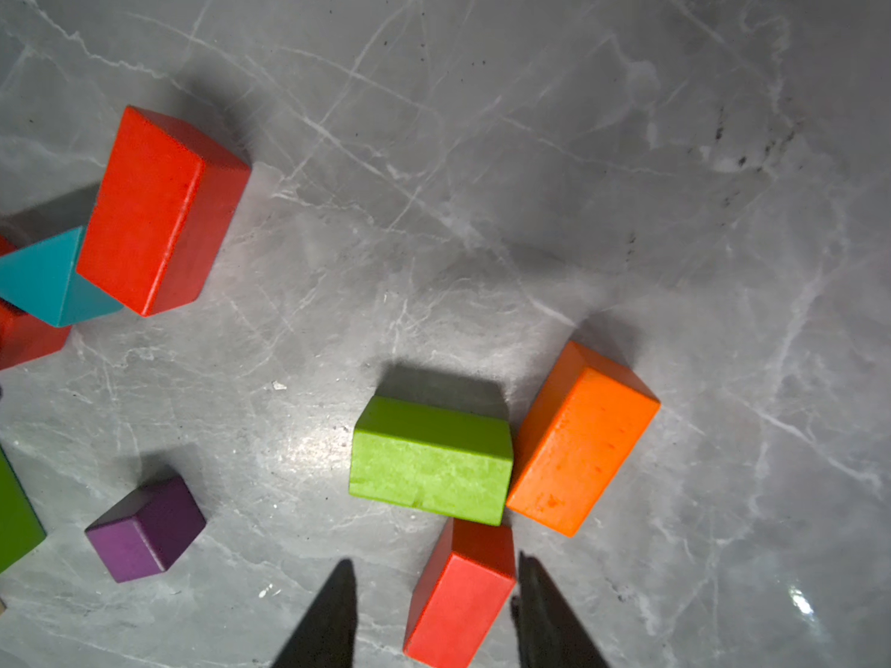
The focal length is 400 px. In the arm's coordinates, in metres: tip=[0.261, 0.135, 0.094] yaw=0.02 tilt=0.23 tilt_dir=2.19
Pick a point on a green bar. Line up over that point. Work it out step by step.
Green bar: pixel (431, 462)
Going straight down, the gripper lands at: (441, 452)
Gap right in the picture: about -0.003 m
Gap up in the picture: about -0.004 m
Picture right, in the arm's axes = (cos(yaw), sin(yaw)) = (cos(0.02), sin(0.02)) = (1.000, 0.020)
Picture up, in the arm's axes = (-sin(yaw), cos(yaw)) = (-0.020, 1.000)
Move = gap right * picture right + gap up * picture up = -0.003 * (1.000, 0.020) + (-0.004) * (-0.020, 1.000) = (-0.003, -0.004) m
Goal = tip + move = (0.261, 0.135) + (-0.003, -0.004) = (0.258, 0.131) m
Length of the move = sqrt((-0.003)^2 + (-0.004)^2) = 0.005 m
Lined up to begin with (within 0.02 m)? 0.005 < 0.02, so yes
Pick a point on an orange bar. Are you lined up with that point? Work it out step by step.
Orange bar: pixel (581, 437)
Going straight down, the gripper lands at: (441, 452)
Gap right in the picture: about 0.050 m
Gap up in the picture: about 0.010 m
Picture right, in the arm's axes = (cos(yaw), sin(yaw)) = (cos(0.02), sin(0.02)) = (1.000, 0.020)
Picture up, in the arm's axes = (-sin(yaw), cos(yaw)) = (-0.020, 1.000)
Move = gap right * picture right + gap up * picture up = 0.050 * (1.000, 0.020) + 0.010 * (-0.020, 1.000) = (0.050, 0.011) m
Goal = tip + move = (0.261, 0.135) + (0.050, 0.011) = (0.311, 0.146) m
Length of the move = sqrt(0.050^2 + 0.011^2) = 0.051 m
Lined up (within 0.02 m)? 0.051 >= 0.02, so no
